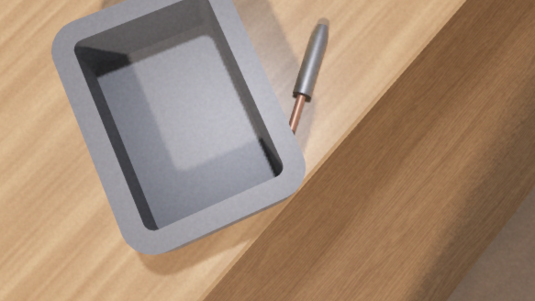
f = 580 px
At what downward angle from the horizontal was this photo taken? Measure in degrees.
81 deg
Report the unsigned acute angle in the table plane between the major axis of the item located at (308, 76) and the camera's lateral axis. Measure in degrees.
73 deg
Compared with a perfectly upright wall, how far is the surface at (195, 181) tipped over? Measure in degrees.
90 deg
